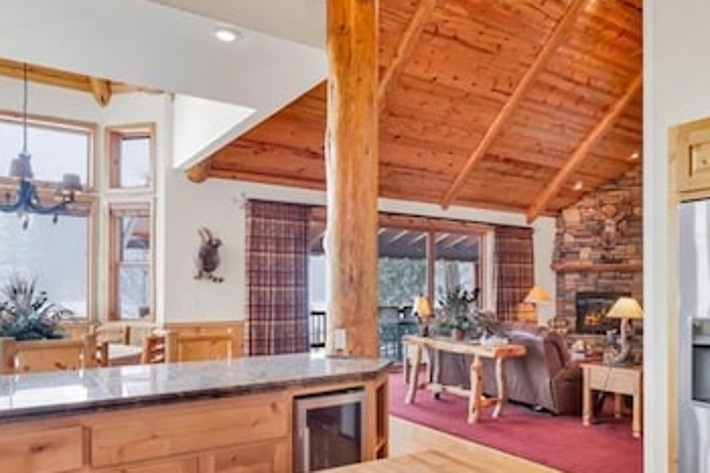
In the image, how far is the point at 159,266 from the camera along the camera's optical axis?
656 cm

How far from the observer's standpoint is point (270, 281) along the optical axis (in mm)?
7039

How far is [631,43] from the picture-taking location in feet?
21.1

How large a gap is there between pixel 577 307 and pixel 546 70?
4.65 meters

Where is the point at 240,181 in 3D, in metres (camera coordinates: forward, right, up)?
(7.07, -1.36, 0.63)

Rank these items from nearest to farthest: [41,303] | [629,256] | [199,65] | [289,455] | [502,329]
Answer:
[289,455] → [199,65] → [41,303] → [502,329] → [629,256]

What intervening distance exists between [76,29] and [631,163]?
8321 mm

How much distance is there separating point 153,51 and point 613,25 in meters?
5.20

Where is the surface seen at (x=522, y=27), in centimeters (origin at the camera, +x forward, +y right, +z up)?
(600, 188, 225)

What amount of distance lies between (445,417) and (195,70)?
3857mm

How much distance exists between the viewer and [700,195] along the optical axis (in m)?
2.29

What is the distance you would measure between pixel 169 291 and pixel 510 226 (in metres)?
5.76

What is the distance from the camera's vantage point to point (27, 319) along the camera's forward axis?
3.83 metres

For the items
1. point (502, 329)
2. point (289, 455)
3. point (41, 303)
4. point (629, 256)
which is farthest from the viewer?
point (629, 256)

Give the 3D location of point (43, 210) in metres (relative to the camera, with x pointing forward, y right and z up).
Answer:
(5.14, -2.66, 0.18)

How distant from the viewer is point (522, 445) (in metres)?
4.24

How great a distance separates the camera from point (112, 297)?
669 centimetres

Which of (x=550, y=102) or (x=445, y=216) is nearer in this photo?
(x=550, y=102)

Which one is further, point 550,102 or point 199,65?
point 550,102

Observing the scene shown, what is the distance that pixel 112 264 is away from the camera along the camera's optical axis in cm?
676

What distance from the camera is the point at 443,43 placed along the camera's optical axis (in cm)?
600

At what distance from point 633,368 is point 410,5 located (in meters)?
4.06
